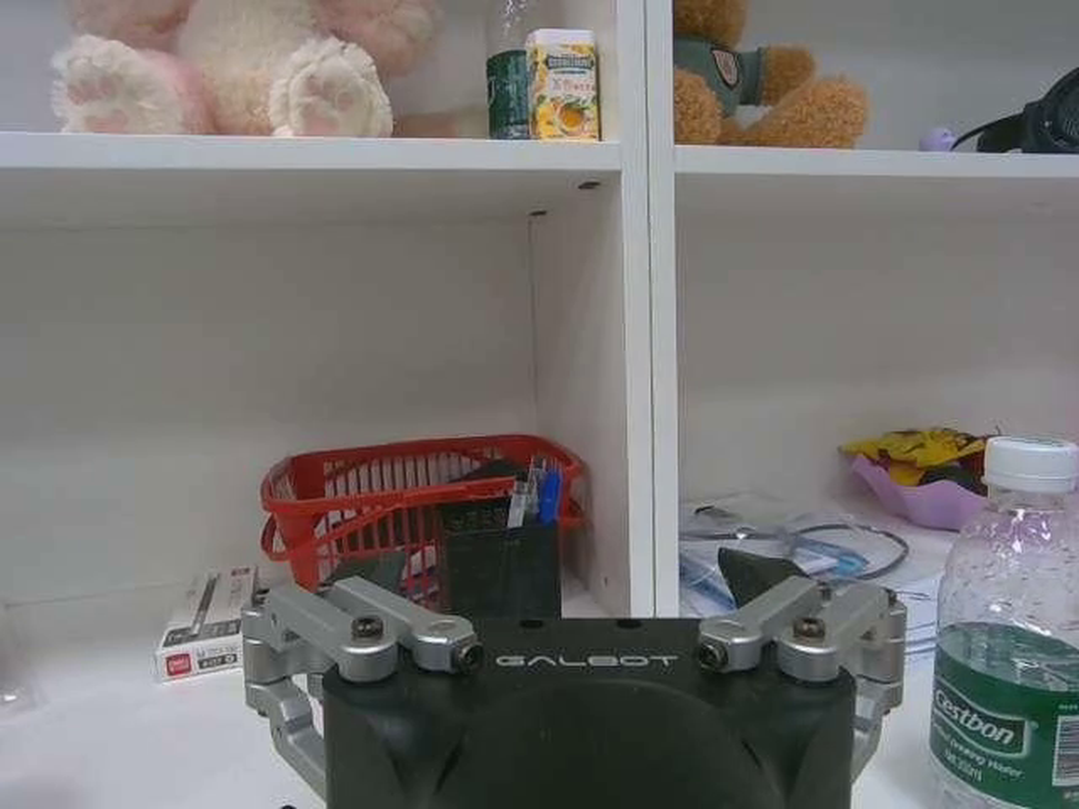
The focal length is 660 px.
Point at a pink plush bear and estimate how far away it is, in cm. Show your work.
Pixel: (287, 68)
Edges: (56, 68), (410, 68)
Size in the image = 410 − 56 = 354 px
True size ≈ 22.6 cm
Distance from the camera = focal length × true size ÷ size in the image = 660 × 22.6 ÷ 354 = 42.1 cm
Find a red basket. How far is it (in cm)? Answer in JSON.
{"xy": [339, 504], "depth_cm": 46.2}
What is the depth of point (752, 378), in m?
0.749
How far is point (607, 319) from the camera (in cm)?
47.4
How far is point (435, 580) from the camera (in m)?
0.508
